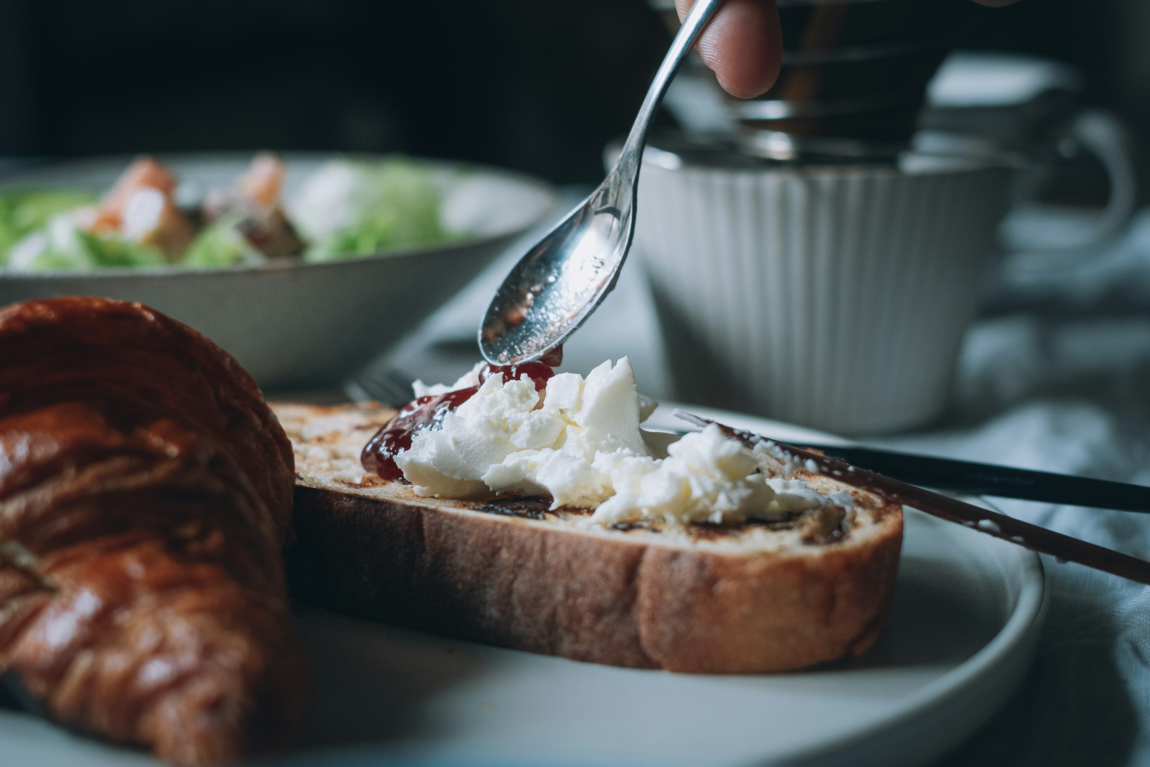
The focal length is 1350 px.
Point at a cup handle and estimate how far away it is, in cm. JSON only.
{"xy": [1114, 163], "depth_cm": 38.5}
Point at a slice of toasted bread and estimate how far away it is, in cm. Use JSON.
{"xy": [581, 569], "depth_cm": 22.3}
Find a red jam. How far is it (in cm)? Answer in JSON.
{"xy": [440, 408], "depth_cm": 24.6}
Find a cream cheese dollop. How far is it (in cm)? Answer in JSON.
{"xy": [589, 453], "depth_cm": 23.2}
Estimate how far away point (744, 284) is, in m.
0.327
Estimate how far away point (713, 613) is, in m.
0.214
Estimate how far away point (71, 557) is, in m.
0.197
